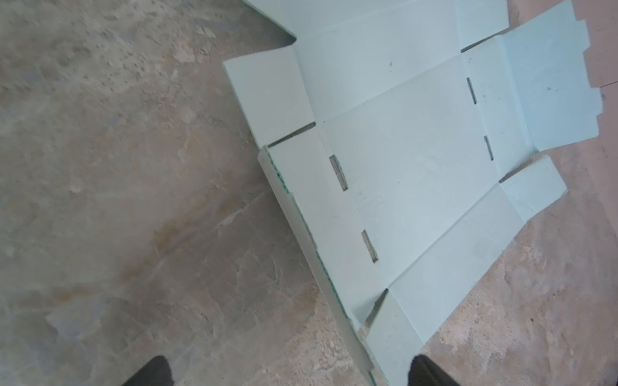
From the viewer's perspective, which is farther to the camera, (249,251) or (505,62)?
(505,62)

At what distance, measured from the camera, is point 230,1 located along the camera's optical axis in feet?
0.437

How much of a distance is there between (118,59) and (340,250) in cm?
13.1

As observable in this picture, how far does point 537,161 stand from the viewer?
239 millimetres

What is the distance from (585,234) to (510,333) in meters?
0.174

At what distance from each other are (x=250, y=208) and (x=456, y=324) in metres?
0.175

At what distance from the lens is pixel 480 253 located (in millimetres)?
201

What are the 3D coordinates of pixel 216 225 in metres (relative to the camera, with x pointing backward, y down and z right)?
(-0.119, 0.014, -0.043)

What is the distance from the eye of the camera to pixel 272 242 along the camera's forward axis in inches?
5.19

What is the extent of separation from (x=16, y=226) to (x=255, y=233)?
0.088 metres

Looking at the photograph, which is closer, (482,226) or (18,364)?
(18,364)

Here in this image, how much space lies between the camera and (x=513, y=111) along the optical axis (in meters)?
0.240

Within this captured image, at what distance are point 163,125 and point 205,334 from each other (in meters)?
0.088

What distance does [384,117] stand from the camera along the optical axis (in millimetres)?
177

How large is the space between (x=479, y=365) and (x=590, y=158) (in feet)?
0.933

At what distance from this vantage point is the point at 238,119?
12.9 centimetres

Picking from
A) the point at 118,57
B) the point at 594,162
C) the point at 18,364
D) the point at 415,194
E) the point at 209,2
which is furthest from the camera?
the point at 594,162

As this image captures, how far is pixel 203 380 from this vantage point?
0.359 feet

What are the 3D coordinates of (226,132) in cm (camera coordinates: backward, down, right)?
(-12.6, -2.6, -4.0)

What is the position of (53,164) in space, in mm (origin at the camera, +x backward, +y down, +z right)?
(-93, -10, -95)

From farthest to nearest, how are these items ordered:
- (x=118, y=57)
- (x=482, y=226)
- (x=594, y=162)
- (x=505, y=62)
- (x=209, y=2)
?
(x=594, y=162) > (x=505, y=62) > (x=482, y=226) > (x=209, y=2) > (x=118, y=57)

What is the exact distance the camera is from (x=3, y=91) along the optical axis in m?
0.088

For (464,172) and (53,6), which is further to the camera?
(464,172)
